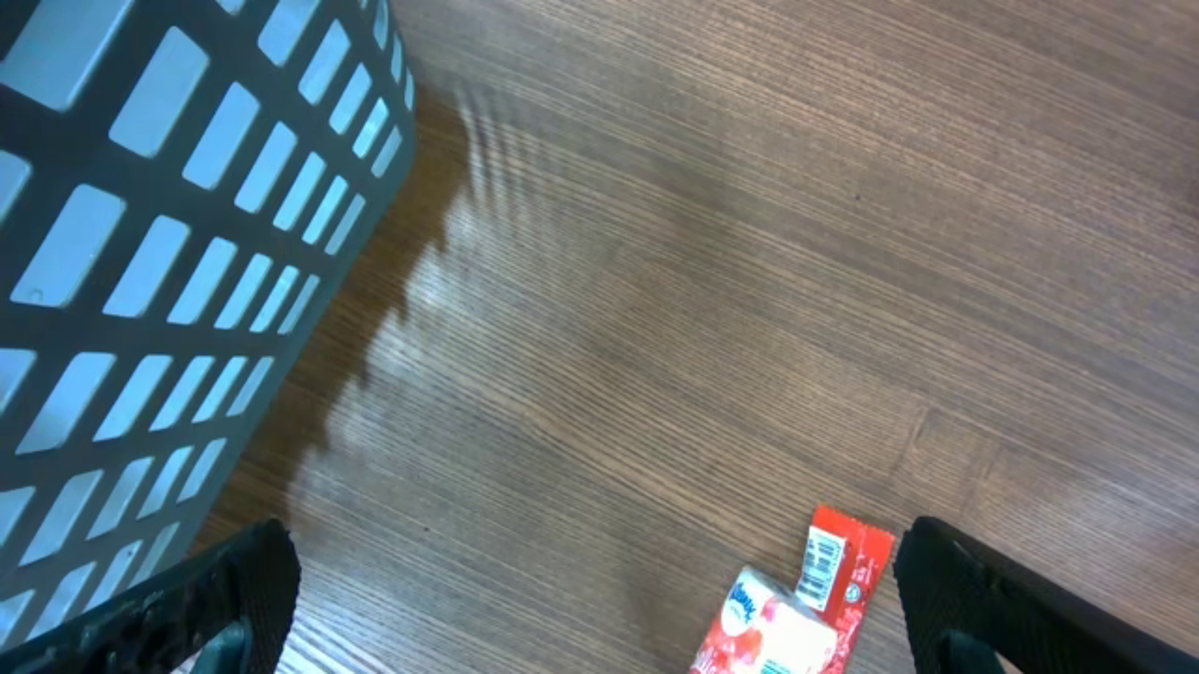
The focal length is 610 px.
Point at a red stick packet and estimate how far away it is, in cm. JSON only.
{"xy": [847, 555], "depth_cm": 27.0}
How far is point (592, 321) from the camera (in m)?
0.288
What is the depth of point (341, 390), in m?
0.286
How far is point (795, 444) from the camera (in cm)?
28.1
